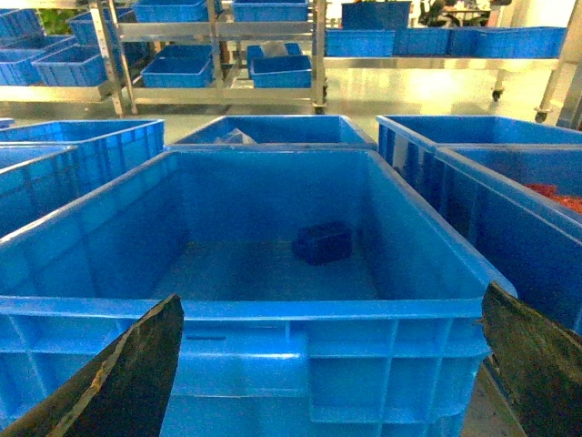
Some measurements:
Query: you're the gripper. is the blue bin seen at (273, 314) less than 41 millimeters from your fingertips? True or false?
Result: false
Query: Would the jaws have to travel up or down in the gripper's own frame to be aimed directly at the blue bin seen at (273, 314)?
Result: down
